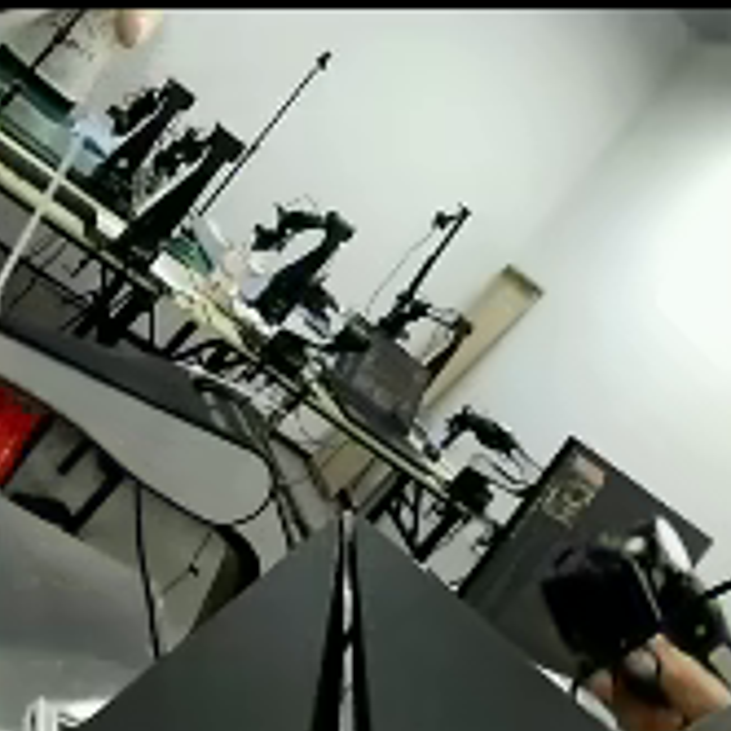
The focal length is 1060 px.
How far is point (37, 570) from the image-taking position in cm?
114.4

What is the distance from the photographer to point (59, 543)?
1243mm

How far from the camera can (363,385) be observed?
3985mm

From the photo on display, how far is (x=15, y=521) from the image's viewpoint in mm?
1204

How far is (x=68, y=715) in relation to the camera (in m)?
0.942

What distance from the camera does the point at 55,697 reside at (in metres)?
0.968

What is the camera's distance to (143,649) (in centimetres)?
118.8

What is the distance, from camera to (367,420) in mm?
3946
